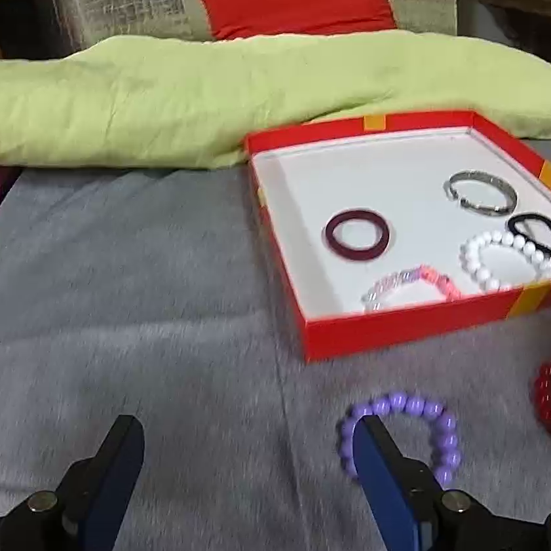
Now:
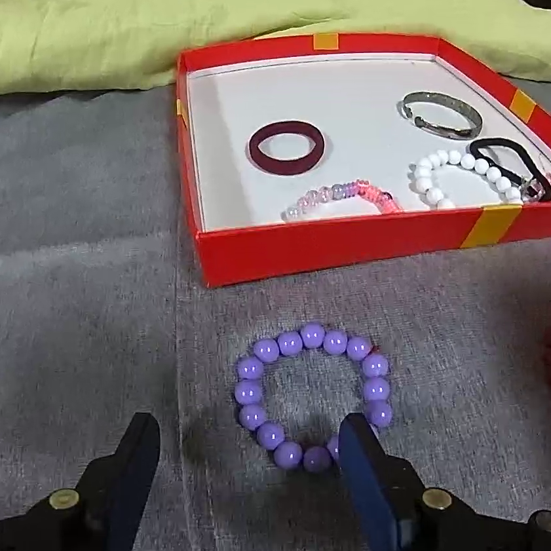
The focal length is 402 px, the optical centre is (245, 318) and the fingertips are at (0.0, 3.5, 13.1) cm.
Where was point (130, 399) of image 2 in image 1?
[251, 457]
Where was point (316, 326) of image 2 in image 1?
[400, 393]
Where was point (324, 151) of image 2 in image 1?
[390, 238]
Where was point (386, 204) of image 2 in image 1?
[445, 286]
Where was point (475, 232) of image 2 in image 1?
[517, 305]
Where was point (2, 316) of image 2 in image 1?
[116, 386]
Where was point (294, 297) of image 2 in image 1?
[378, 369]
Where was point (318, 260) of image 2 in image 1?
[396, 338]
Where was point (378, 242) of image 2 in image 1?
[441, 321]
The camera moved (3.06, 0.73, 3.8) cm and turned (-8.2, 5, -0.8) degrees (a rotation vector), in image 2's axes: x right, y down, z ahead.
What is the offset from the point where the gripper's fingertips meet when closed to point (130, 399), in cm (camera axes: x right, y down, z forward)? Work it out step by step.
Match in image 1: (251, 457)
Lens distortion: small
Without the rotation = (251, 457) rotated by (8.2, -5, 0.8) degrees = (215, 395)
Shift in x = 215 - 130 = 85 px
Pixels from centre = 215 - 245 = -30 px
Depth = (focal length * move right - pixels from centre * move ahead) / shift = (402 * 3.06 - (-30) * 3.8) / 85 = (1230.12 - (-114)) / 85 = 1344.12 / 85 = 15.8 cm
Right of the camera ~ -4.7 cm
Down from the camera ~ 3.3 cm
Offset = (right, down, depth) - fingertips = (-4.7, 3.3, 15.8) - (0.0, 3.5, 13.1) = (-4.7, -0.2, 2.7) cm
Would the fingertips close on that exact spot? no
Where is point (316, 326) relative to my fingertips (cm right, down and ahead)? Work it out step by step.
Match in image 1: (400, 393)
Lens distortion: too large to triangulate
Estimated depth ~ 15.2 cm
Right of the camera = (x - centre x) * depth / focal length = (316 - 245) * 15.2 / 402 = 2.7 cm
Down from the camera = (y - centre y) * depth / focal length = (326 - 318) * 15.2 / 402 = 0.3 cm
Offset = (right, down, depth) - fingertips = (2.7, 0.3, 15.2) - (0.0, 3.5, 13.1) = (2.7, -3.2, 2.1) cm
Would the fingertips close on that exact spot? no
